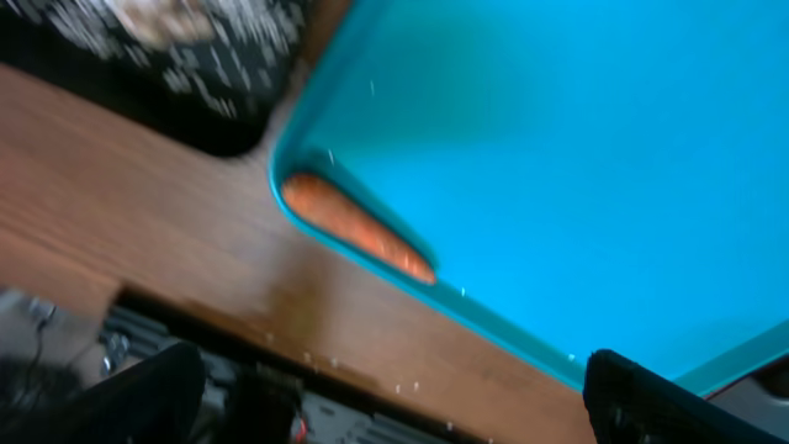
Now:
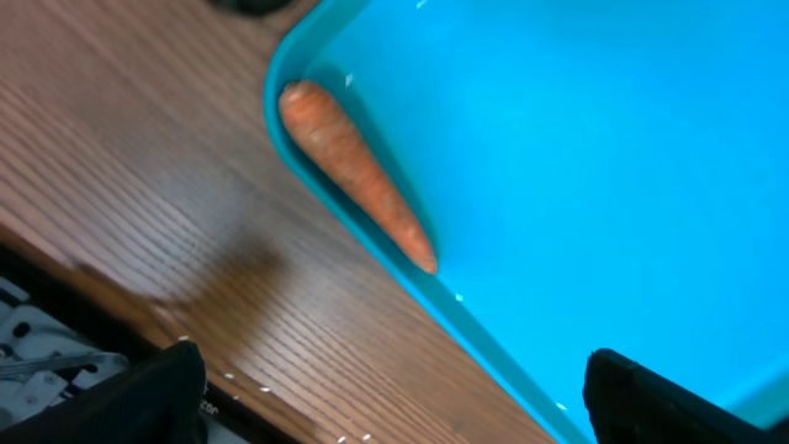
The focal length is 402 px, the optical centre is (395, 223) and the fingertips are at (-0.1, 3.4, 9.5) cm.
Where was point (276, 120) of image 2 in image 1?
[284, 203]
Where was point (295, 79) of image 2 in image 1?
[288, 176]
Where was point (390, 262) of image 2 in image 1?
[396, 281]
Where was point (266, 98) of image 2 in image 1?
[273, 192]
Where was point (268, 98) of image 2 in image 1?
[274, 192]
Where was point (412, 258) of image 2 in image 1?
[412, 276]
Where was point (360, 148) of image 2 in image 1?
[350, 211]
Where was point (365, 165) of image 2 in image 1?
[356, 223]
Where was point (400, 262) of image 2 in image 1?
[405, 278]
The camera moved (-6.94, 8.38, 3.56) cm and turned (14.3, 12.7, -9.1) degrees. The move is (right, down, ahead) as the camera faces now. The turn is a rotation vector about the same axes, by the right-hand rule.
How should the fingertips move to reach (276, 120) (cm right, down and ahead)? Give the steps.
In image 1: (284, 203)
Lens distortion: small
Corrected for the turn = (284, 203) rotated by (-14.3, -12.7, 9.1) degrees = (174, 280)
Disparity in y = 280 - 120 = 160 px
Pixels from centre = 280 - 223 = 57 px
Depth = (focal length * move down - pixels from centre * move ahead) / disparity = (402 * 8.38 - 57 * 3.56) / 160 = (3368.76 - 202.92) / 160 = 3165.84 / 160 = 19.8 cm
Right of the camera = (x - centre x) * depth / focal length = (276 - 395) * 19.8 / 402 = -5.9 cm
Down from the camera = (y - centre y) * depth / focal length = (120 - 223) * 19.8 / 402 = -5.1 cm
Offset = (right, down, depth) - fingertips = (-5.9, -5.1, 19.8) - (-0.1, 3.4, 9.5) = (-5.8, -8.5, 10.3) cm
Between the fingers? no
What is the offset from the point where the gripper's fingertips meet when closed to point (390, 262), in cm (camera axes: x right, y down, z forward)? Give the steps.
In image 1: (396, 281)
Lens distortion: small
Corrected for the turn = (396, 281) rotated by (-14.3, -12.7, 9.1) degrees = (283, 385)
Disparity in y = 385 - 262 = 123 px
Pixels from centre = 385 - 223 = 162 px
Depth = (focal length * move down - pixels from centre * move ahead) / disparity = (402 * 8.38 - 162 * 3.56) / 123 = (3368.76 - 576.72) / 123 = 2792.04 / 123 = 22.7 cm
Right of the camera = (x - centre x) * depth / focal length = (390 - 395) * 22.7 / 402 = -0.3 cm
Down from the camera = (y - centre y) * depth / focal length = (262 - 223) * 22.7 / 402 = 2.2 cm
Offset = (right, down, depth) - fingertips = (-0.3, 2.2, 22.7) - (-0.1, 3.4, 9.5) = (-0.2, -1.2, 13.2) cm
Between the fingers? no
